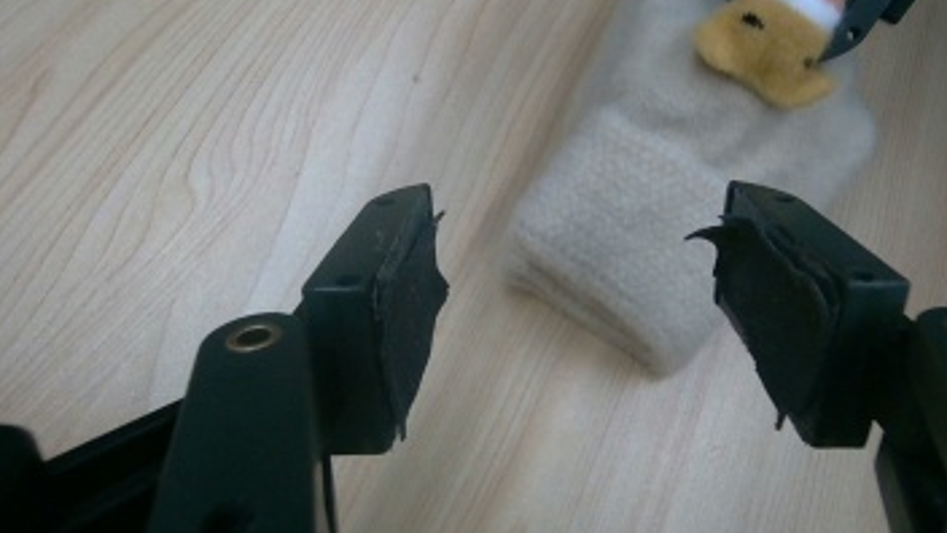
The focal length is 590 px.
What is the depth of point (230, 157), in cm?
21.6
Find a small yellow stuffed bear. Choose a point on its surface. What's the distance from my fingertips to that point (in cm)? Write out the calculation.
Where the fingertips would meet: pixel (590, 278), depth ≈ 11.4 cm
Small yellow stuffed bear: pixel (765, 36), depth ≈ 15.5 cm
Forward = object depth − fingertip depth = 15.5 − 11.4 = 4.1 cm
Right of the fingertips ≈ 5.0 cm
Down from the fingertips ≈ -6.2 cm
Straight-line distance = √(forward² + right² + down²) = √(4.1² + 5.0² + (-6.2)²) = 9.0 cm
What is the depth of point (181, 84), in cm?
22.5
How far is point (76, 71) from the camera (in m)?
0.221
